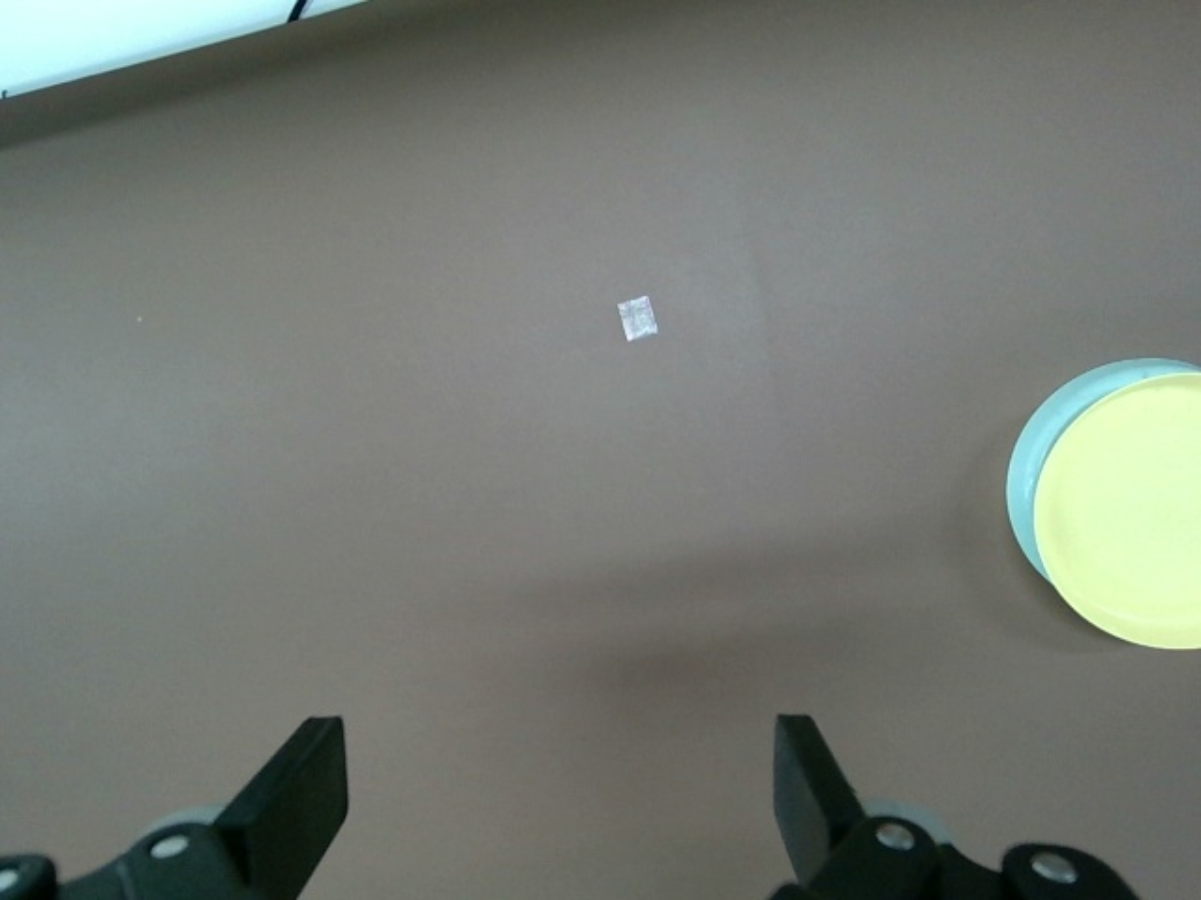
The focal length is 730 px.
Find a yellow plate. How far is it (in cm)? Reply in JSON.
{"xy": [1119, 482], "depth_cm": 49.9}
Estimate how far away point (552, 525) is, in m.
0.569
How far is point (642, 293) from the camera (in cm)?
54.4
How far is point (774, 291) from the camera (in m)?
0.532
